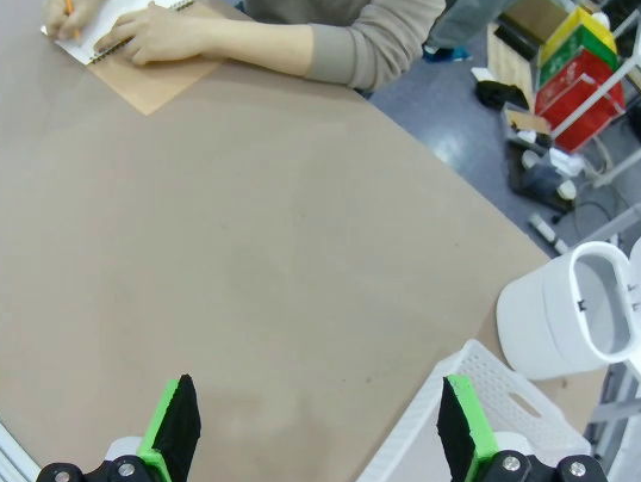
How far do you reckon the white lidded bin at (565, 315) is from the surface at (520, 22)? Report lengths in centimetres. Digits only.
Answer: 268.0
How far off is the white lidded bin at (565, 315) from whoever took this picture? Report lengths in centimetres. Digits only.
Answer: 38.0
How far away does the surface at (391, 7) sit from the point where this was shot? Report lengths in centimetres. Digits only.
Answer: 53.7
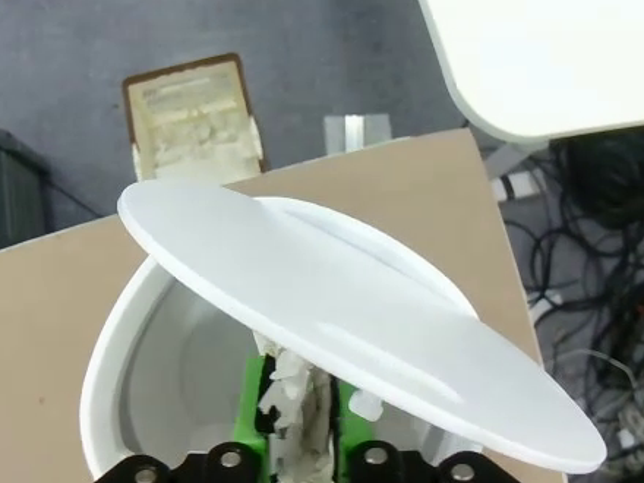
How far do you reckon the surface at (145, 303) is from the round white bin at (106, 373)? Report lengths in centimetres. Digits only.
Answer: 2.7
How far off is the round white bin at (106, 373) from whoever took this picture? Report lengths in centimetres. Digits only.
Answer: 16.3
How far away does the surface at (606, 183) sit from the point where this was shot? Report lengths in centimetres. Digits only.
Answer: 114.5
